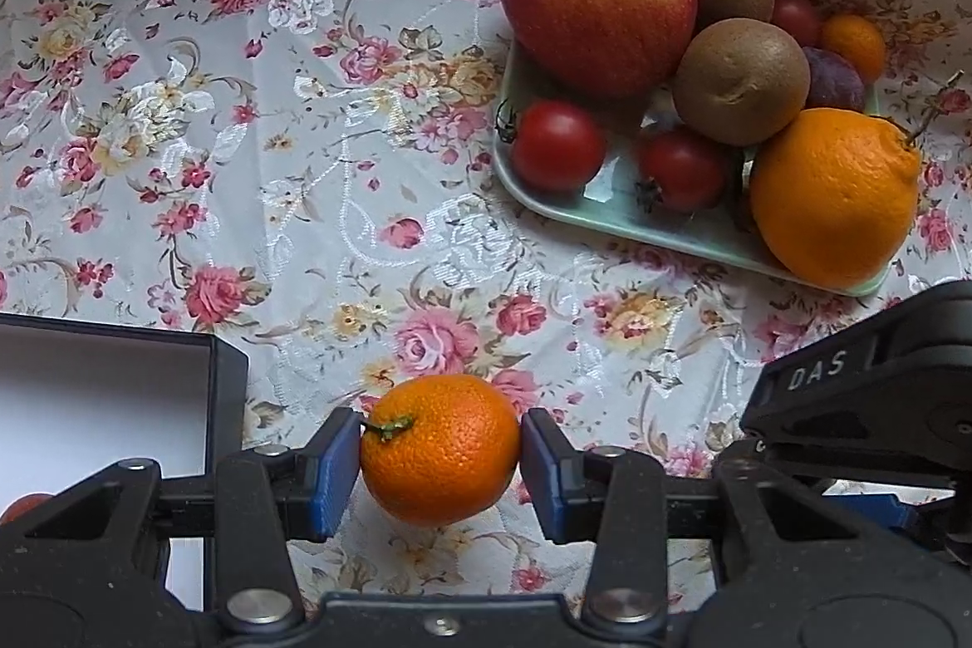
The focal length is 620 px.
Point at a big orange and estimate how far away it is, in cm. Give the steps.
Pixel: (440, 439)
Edge pixels: (439, 375), (439, 525)
Size in pixels = 525 − 375 = 150 px
True size ≈ 3.5 cm
Distance = focal length × true size ÷ size in pixels = 620 × 3.5 ÷ 150 = 14.5 cm
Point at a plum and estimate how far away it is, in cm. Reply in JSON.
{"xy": [837, 87], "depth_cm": 21.7}
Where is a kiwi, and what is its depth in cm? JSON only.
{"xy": [740, 83], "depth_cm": 17.6}
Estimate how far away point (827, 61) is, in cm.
22.1
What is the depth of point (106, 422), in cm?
18.9
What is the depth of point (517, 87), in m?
0.229
